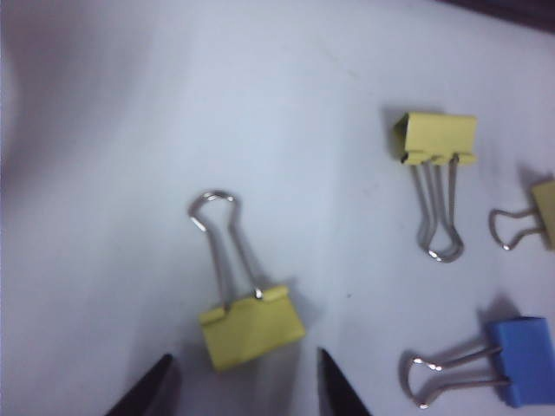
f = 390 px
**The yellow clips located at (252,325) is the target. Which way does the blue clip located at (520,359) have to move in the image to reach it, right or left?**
left

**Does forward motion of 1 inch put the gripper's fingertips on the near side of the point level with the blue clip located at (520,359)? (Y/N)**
N

